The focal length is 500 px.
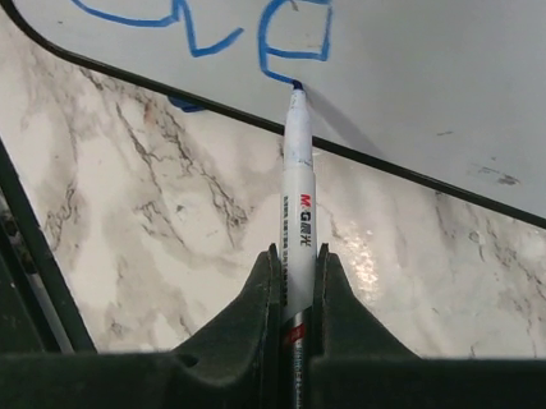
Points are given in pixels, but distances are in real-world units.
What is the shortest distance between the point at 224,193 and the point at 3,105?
0.437 feet

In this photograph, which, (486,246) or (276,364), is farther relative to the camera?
(486,246)

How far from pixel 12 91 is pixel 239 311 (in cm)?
23.4

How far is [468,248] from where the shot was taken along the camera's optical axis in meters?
0.208

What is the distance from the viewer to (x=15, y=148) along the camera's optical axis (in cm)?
28.2

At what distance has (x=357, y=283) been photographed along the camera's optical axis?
22.9 centimetres

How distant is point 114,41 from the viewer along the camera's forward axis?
17.3cm

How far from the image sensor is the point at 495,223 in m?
0.202

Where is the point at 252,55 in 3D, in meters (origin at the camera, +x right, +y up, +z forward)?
(-0.006, 0.046, 0.155)

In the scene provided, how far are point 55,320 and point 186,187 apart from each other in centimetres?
12.8

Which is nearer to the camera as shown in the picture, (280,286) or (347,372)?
(347,372)

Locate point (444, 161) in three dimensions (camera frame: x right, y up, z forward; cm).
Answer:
(6.0, 1.5, 17.0)

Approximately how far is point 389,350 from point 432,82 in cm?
9.0

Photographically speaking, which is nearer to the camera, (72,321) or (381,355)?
(381,355)

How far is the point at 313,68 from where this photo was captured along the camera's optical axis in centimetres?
15.0

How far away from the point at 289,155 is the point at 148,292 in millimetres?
156

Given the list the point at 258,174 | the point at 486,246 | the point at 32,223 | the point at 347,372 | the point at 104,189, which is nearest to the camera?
the point at 347,372

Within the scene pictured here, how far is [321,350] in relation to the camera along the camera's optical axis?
0.076 metres

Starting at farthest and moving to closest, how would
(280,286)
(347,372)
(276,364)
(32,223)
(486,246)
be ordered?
1. (32,223)
2. (486,246)
3. (280,286)
4. (276,364)
5. (347,372)

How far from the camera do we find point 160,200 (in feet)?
0.844

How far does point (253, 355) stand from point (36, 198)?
0.245 metres

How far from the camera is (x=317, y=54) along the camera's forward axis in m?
0.145

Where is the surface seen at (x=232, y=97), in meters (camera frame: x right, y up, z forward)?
(-0.014, 0.037, 0.177)
